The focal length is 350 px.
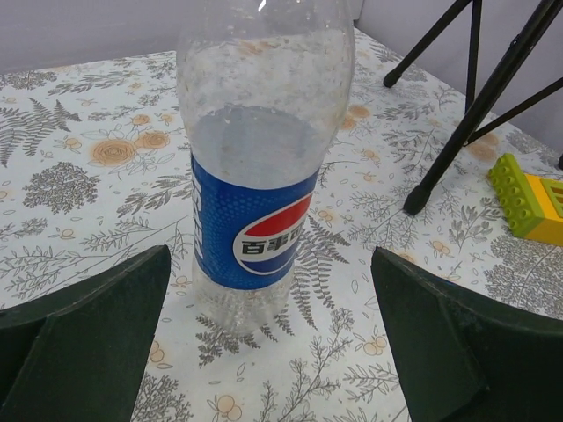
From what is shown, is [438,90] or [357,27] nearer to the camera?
[438,90]

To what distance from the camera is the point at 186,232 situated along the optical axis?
284 millimetres

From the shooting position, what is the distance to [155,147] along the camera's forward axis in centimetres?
34.7

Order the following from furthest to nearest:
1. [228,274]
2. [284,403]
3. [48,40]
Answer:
[48,40] > [284,403] > [228,274]

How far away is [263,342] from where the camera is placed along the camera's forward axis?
0.769 feet

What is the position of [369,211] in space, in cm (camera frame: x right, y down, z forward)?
(9.2, -0.3, 33.2)

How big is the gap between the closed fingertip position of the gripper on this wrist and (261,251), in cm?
1.3

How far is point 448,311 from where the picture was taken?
8.4cm

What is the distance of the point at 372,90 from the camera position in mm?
493

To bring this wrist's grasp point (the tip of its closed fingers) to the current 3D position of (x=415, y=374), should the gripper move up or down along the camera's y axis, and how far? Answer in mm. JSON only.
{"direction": "down", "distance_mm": 31}

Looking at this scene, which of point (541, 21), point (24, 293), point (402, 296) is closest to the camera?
point (402, 296)

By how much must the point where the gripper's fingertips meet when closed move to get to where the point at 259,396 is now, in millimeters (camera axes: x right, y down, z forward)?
(-8, 95, 63)

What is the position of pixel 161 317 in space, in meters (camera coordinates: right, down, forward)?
(-0.077, 0.071, 0.235)

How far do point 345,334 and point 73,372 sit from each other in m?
0.20

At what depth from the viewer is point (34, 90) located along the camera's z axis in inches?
14.88

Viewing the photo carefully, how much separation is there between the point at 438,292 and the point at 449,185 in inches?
12.74

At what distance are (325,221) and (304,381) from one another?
0.14 meters

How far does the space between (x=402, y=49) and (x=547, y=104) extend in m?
0.25

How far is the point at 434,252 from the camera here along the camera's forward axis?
0.31 meters

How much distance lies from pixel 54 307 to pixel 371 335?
0.22 metres

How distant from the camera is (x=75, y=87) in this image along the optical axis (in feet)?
1.29

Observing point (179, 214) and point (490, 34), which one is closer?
point (179, 214)

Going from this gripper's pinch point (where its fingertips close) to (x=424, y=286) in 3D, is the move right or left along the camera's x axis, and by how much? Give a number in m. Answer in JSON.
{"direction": "right", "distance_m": 0.044}

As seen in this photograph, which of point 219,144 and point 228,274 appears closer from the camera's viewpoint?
point 219,144

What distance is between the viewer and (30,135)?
0.33 metres

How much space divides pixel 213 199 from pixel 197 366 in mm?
129

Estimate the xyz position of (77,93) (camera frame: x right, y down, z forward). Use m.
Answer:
(-0.223, -0.137, 0.387)
